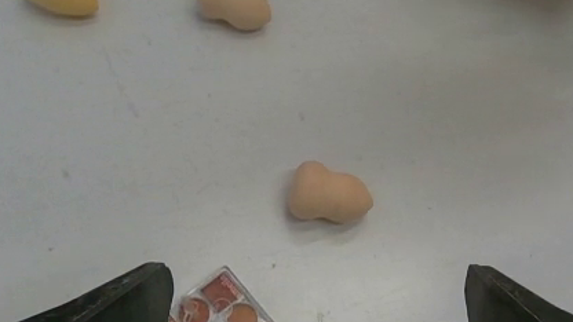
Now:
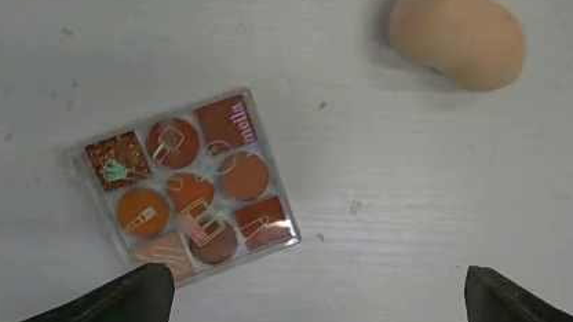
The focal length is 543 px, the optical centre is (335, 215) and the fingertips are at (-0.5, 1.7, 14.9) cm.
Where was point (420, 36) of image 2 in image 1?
[300, 198]
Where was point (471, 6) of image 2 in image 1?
[320, 175]
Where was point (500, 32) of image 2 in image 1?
[343, 181]
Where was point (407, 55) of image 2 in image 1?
[304, 216]
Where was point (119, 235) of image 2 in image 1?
out of view
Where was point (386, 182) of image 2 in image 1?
[333, 295]
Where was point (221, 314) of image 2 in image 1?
out of view
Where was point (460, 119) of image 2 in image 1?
[359, 242]
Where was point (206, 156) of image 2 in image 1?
[214, 313]
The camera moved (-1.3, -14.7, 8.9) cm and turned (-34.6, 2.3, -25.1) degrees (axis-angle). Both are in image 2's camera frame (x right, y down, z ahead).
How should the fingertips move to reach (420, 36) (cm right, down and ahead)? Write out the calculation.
Match in image 1: (300, 198)
Lens distortion: small
With the camera's turn undone = (300, 198) rotated by (34.6, -2.3, 25.1) degrees = (365, -197)
Shift in y = -197 - 36 = -233 px
Pixels from centre = -197 - 215 = -412 px
Depth = (focal length * move down - pixels from centre * move ahead) / shift = (543 * (-14.7) - (-412) * 8.9) / (-233) = (-7982.1 - (-3666.8)) / (-233) = -4315.3 / (-233) = 18.5 cm
Right of the camera = (x - centre x) * depth / focal length = (420 - 335) * 18.5 / 543 = 2.9 cm
Down from the camera = (y - centre y) * depth / focal length = (36 - 215) * 18.5 / 543 = -6.1 cm
From the fingertips = (right, down, depth) - fingertips = (2.9, -6.1, 18.5) - (-0.5, 1.7, 14.9) = (3.4, -7.8, 3.6) cm
Would closing now pinch that exact spot? no
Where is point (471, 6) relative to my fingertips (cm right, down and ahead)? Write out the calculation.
Match in image 1: (320, 175)
Lens distortion: small
With the camera's turn undone = (320, 175) rotated by (34.6, -2.3, 25.1) degrees = (401, -218)
Shift in y = -218 - 6 = -224 px
Pixels from centre = -218 - 215 = -433 px
Depth = (focal length * move down - pixels from centre * move ahead) / shift = (543 * (-14.7) - (-433) * 8.9) / (-224) = (-7982.1 - (-3853.7)) / (-224) = -4128.4 / (-224) = 18.4 cm
Right of the camera = (x - centre x) * depth / focal length = (471 - 335) * 18.4 / 543 = 4.6 cm
Down from the camera = (y - centre y) * depth / focal length = (6 - 215) * 18.4 / 543 = -7.1 cm
From the fingertips = (right, down, depth) - fingertips = (4.6, -7.1, 18.4) - (-0.5, 1.7, 14.9) = (5.1, -8.8, 3.5) cm
Would closing now pinch that exact spot? no
